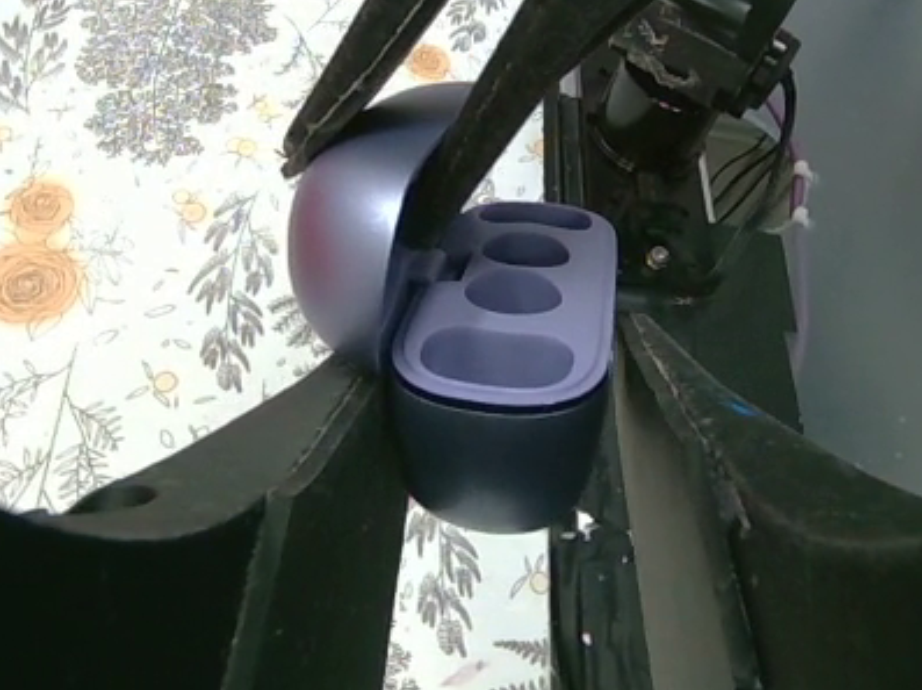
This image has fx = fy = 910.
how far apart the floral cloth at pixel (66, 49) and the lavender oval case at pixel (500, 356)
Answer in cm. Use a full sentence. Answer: From the floral cloth at pixel (66, 49) to the lavender oval case at pixel (500, 356) it is 44.7 cm.
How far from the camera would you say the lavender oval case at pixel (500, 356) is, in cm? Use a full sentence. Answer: The lavender oval case at pixel (500, 356) has a depth from the camera of 11.4 cm.
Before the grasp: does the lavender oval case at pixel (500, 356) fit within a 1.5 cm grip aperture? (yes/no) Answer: no
